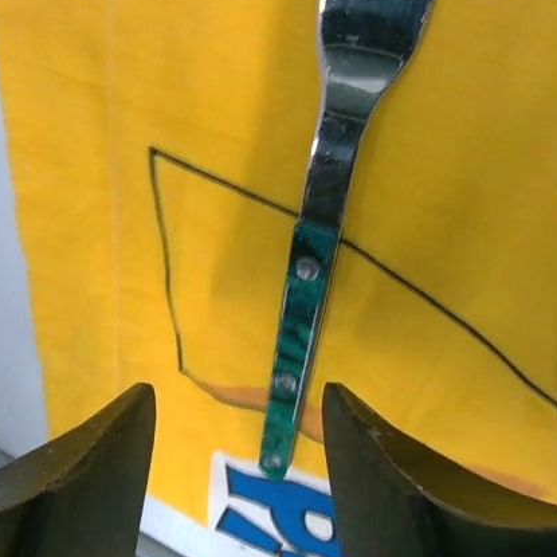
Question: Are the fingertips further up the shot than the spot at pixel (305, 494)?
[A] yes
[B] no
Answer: [A] yes

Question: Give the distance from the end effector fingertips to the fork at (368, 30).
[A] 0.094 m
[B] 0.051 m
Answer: [A] 0.094 m

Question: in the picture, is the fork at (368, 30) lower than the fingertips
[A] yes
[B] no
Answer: [B] no

